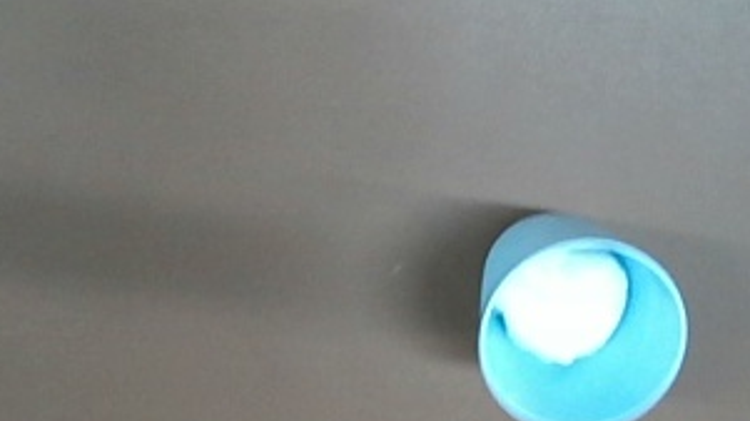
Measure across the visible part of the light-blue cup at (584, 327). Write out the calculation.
Actual span: about 8.5 cm
Opposite edges: (482, 321), (686, 334)
Apparent span = sqrt((686 - 482)^2 + (334 - 321)^2) = 204 px
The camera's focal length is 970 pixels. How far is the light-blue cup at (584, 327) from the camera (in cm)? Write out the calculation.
Distance from the camera = focal length * actual span / apparent span = 970 * 8.5 / 204 = 40.4 cm
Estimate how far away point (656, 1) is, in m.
0.387
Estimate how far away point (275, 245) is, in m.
0.430
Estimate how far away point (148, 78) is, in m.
0.406
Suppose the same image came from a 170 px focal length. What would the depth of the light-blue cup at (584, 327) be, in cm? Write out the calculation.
Distance from the camera = focal length * actual span / apparent span = 170 * 8.5 / 204 = 7.1 cm
